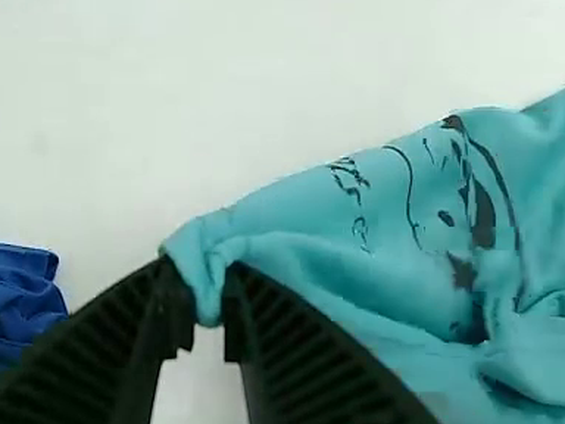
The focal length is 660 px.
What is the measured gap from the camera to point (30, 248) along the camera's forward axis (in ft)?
1.400

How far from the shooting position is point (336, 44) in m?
0.465

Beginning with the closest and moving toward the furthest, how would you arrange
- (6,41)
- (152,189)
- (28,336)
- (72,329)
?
(72,329) < (28,336) < (152,189) < (6,41)

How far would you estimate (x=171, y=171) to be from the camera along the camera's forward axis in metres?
0.444

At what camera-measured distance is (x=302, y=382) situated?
9.9 cm

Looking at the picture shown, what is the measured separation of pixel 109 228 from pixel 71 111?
0.360ft

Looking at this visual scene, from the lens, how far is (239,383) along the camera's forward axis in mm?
375

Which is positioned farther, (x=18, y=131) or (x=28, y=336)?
(x=18, y=131)

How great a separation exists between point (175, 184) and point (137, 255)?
0.177ft

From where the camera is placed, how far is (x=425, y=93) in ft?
1.425

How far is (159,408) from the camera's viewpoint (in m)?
0.377

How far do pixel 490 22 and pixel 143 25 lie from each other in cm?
25.5

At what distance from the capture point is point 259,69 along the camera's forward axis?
0.468m

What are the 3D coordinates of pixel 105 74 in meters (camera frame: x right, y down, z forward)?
(-0.135, -0.105, 0.494)

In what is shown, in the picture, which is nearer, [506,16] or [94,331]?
[94,331]

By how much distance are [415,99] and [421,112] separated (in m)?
0.011

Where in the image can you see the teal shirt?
(531,267)

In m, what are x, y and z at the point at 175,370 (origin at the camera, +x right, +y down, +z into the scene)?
(-0.062, 0.091, 0.385)
